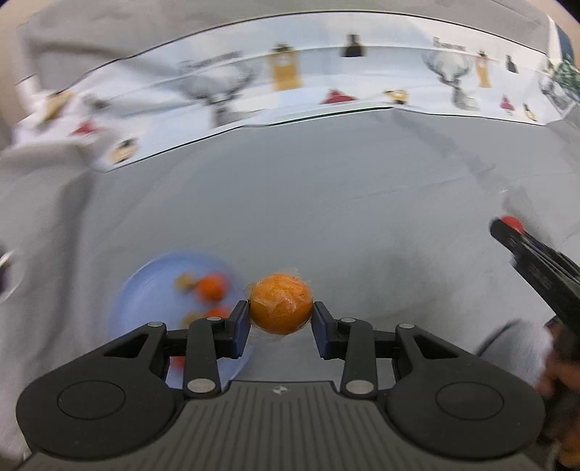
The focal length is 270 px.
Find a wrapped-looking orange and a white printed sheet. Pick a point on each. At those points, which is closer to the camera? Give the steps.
Wrapped-looking orange: at (281, 303), depth ~ 13.3 cm
White printed sheet: at (326, 83), depth ~ 52.9 cm
Compare the depths: 13.3 < 52.9
Closer: wrapped-looking orange
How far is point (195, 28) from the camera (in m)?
0.384
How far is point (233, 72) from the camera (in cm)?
48.6
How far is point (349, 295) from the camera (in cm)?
32.8
